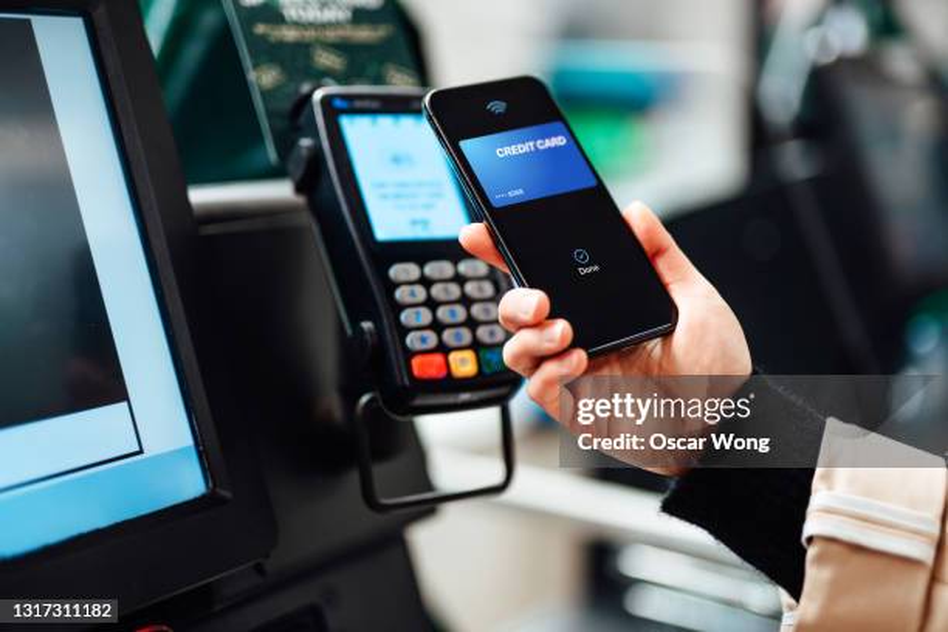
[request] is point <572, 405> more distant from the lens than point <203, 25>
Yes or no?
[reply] no
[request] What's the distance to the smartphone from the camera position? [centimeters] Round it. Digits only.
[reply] 72
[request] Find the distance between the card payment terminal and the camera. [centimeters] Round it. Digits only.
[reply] 75
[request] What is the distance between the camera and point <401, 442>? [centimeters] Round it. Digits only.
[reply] 81
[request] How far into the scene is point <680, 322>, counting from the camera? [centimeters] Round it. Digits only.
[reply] 74
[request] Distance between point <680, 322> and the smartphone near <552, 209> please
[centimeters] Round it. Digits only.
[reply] 8
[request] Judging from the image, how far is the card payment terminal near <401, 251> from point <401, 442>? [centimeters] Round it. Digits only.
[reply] 11
